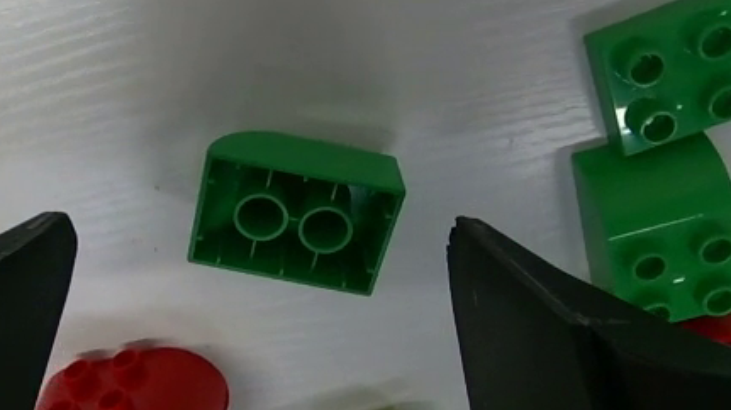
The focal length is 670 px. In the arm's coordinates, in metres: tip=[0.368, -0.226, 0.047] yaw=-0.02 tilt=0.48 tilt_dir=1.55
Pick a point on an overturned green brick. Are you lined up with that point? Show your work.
Overturned green brick: pixel (297, 212)
Spot straight below the gripper: (251, 207)
Offset right in the image ≈ 0.011 m
Offset up in the image ≈ -0.003 m
Image right, in the arm's axes = (cos(yaw), sin(yaw)) = (cos(-0.02), sin(-0.02)) = (1.000, -0.020)
Image up, in the arm's axes = (-sin(yaw), cos(yaw)) = (0.020, 1.000)
Move = offset right * image right + offset up * image up = 0.011 * (1.000, -0.020) + (-0.003) * (0.020, 1.000) = (0.011, -0.003) m
Goal = tip + move = (0.368, -0.226) + (0.011, -0.003) = (0.379, -0.229) m
Distance to move = sqrt(0.011^2 + (-0.003)^2) = 0.011 m
Lined up (within 0.02 m)? 0.011 < 0.02, so yes
